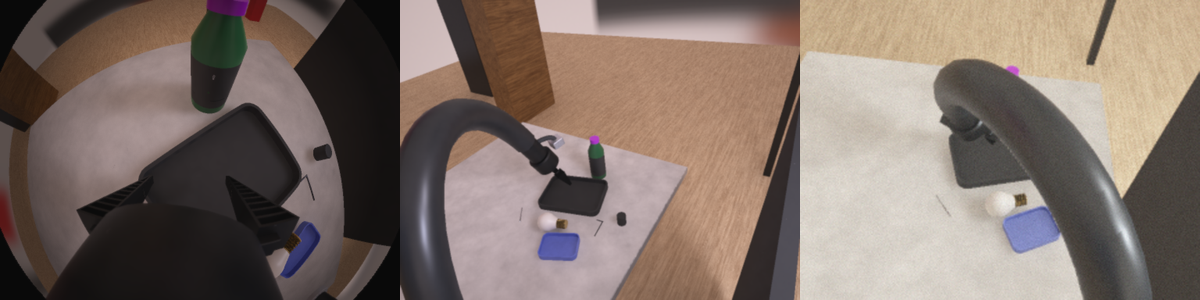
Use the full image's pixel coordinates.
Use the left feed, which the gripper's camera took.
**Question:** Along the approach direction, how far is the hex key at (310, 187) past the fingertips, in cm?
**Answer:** 2.8 centimetres

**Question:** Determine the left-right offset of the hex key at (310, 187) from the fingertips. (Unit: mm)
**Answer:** right by 203 millimetres

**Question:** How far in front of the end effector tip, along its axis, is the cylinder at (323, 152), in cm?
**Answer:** 3.3 centimetres

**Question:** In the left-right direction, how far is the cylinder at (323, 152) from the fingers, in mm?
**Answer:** right by 221 millimetres

